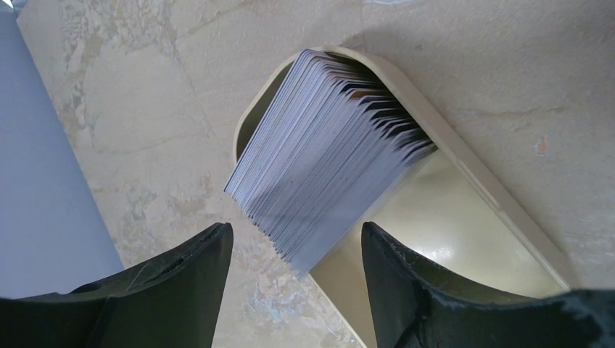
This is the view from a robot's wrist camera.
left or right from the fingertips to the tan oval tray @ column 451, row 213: right
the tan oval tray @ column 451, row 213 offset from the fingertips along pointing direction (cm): 1.7
